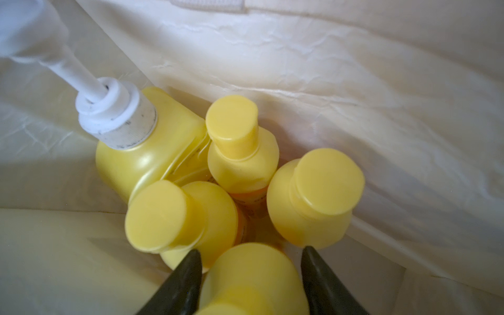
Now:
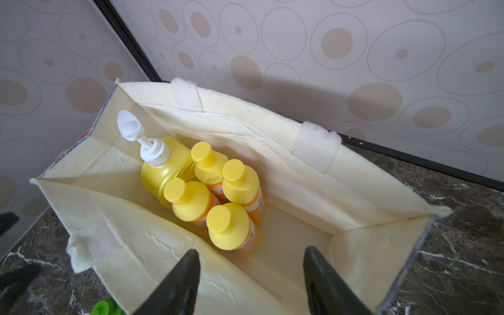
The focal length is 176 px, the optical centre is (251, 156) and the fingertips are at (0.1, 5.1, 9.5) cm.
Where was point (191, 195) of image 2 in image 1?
[200, 226]
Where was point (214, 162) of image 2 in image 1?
[255, 148]
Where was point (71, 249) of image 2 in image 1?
out of view
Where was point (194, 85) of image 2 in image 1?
out of view
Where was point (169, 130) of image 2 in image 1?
[150, 74]
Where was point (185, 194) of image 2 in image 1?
[186, 227]
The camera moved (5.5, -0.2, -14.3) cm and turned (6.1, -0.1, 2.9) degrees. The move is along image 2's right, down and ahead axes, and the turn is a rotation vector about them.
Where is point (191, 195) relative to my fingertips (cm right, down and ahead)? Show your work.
In image 1: (200, 226)
Lens distortion: small
Without the rotation = (200, 226) rotated by (-6.1, 0.1, -2.9) degrees = (202, 251)
Shift in y = 251 - 195 = 56 px
Pixels from centre = 251 - 156 = 95 px
Depth = (focal length * move down - pixels from centre * move ahead) / shift = (176 * (-0.2) - 95 * (-14.3)) / 56 = (-35.2 - (-1358.5)) / 56 = 1323.3 / 56 = 23.6 cm
Right of the camera ~ -8.0 cm
Down from the camera ~ 4.9 cm
From the fingertips = (right, down, depth) - fingertips = (-8.0, 4.9, 23.6) - (0.1, 5.1, 9.5) = (-8.1, -0.2, 14.1) cm
Would the fingertips close on that exact spot? no
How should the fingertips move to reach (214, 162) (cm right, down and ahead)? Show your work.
In image 1: (255, 148)
Lens distortion: small
Without the rotation = (255, 148) rotated by (-6.1, 0.1, -2.9) degrees = (255, 167)
Shift in x = 255 - 214 = 41 px
Pixels from centre = 255 - 251 = 4 px
Depth = (focal length * move right - pixels from centre * move ahead) / shift = (176 * 5.5 - 4 * (-14.3)) / 41 = (968 - (-57.2)) / 41 = 1025.2 / 41 = 25.0 cm
Right of the camera = (x - centre x) * depth / focal length = (214 - 251) * 25.0 / 176 = -5.3 cm
Down from the camera = (y - centre y) * depth / focal length = (162 - 156) * 25.0 / 176 = 0.9 cm
From the fingertips = (right, down, depth) - fingertips = (-5.3, 0.9, 25.0) - (0.1, 5.1, 9.5) = (-5.4, -4.2, 15.5) cm
Would the fingertips close on that exact spot? no
